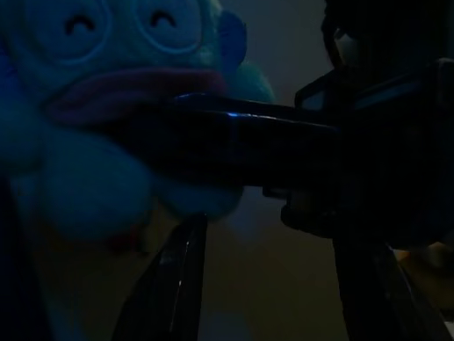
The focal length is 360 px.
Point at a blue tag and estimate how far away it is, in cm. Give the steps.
Pixel: (231, 27)
Edges: (232, 13), (232, 71)
Size in the image = 71 - 13 = 58 px
True size ≈ 2.0 cm
Depth = focal length × true size / size in the image = 360 × 2.0 / 58 = 12.4 cm
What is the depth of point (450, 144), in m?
0.10
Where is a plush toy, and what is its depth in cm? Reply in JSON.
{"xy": [98, 43], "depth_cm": 10.4}
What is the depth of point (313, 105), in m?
0.14
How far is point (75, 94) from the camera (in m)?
0.10
